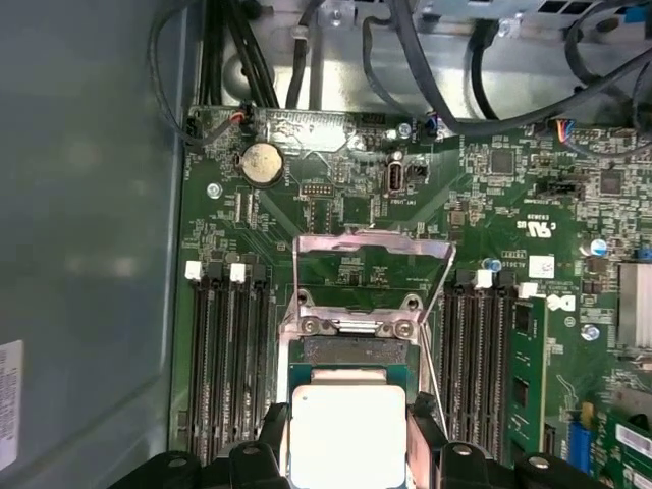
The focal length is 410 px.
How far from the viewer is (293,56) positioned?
223mm

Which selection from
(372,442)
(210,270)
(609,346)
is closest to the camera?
(372,442)

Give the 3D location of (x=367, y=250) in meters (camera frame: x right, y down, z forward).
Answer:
(0.021, 0.000, 0.200)

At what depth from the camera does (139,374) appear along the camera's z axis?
6.64 inches

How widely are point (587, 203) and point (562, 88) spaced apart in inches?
2.69

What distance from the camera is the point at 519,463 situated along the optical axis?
0.104m

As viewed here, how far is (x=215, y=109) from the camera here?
206 mm

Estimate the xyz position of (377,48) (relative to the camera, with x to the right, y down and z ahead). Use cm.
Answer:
(2.9, -11.1, 22.1)

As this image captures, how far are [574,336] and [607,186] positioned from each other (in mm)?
80

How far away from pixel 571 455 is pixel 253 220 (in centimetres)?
20.1

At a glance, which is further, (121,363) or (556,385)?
(556,385)

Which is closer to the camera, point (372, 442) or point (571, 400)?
point (372, 442)

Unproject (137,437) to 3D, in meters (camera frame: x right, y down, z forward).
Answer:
(-0.080, 0.080, 0.171)

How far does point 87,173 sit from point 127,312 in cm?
5.9

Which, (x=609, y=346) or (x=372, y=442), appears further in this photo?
(x=609, y=346)

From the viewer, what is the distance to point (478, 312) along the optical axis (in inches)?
7.90

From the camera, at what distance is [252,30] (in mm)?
224

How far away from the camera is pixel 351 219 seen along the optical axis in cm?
20.6

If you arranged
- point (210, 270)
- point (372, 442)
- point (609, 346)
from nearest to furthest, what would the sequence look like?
point (372, 442)
point (210, 270)
point (609, 346)

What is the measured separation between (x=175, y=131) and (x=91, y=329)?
0.092m

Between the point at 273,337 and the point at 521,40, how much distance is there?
0.697 ft

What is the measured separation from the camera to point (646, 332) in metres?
0.196

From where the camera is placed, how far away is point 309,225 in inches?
8.07
